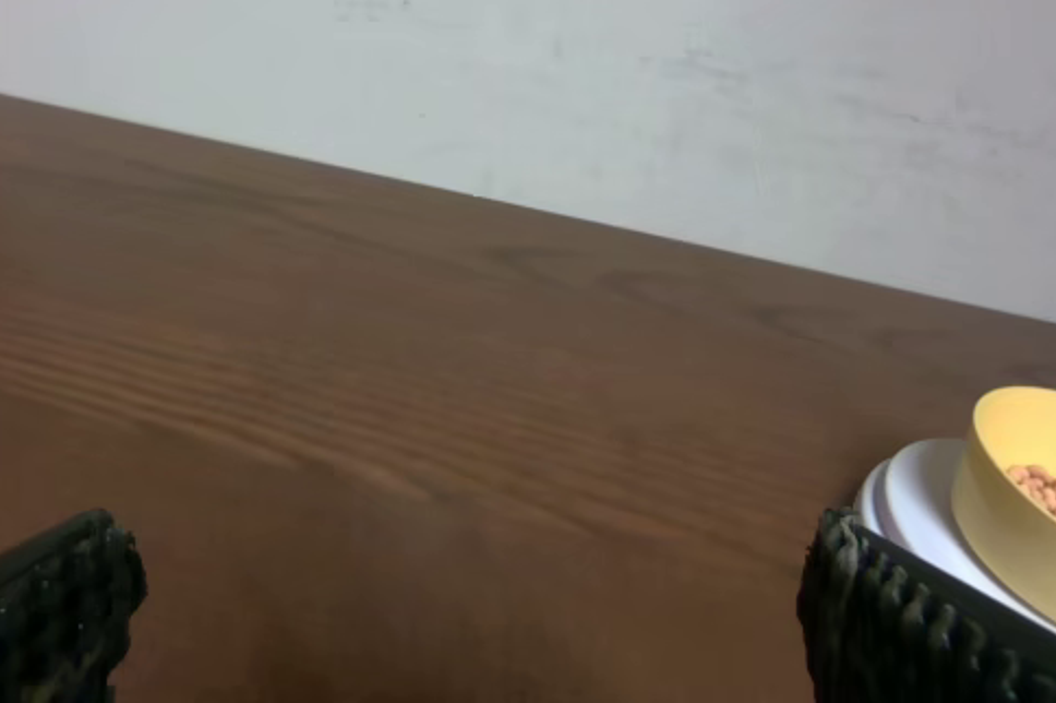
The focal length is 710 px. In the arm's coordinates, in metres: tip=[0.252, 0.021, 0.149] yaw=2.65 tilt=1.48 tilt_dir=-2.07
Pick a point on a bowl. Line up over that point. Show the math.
Bowl: pixel (1037, 557)
Going straight down, the gripper lands: below the image
Offset right in the image ≈ 0.229 m
Offset up in the image ≈ 0.115 m
Image right, in the arm's axes = (cos(yaw), sin(yaw)) = (cos(2.65), sin(2.65)) = (-0.882, 0.472)
Image up, in the arm's axes = (-sin(yaw), cos(yaw)) = (-0.472, -0.882)
Move = offset right × image right + offset up × image up = 0.229 × (-0.882, 0.472) + 0.115 × (-0.472, -0.882) = (-0.256, 0.007) m
Goal = tip + move = (0.252, 0.021) + (-0.256, 0.007) = (-0.004, 0.028) m
Distance to move = √((-0.256)² + 0.007²) = 0.256 m
Lined up before moving (within 0.02 m)? 0.256 ≥ 0.02, so no
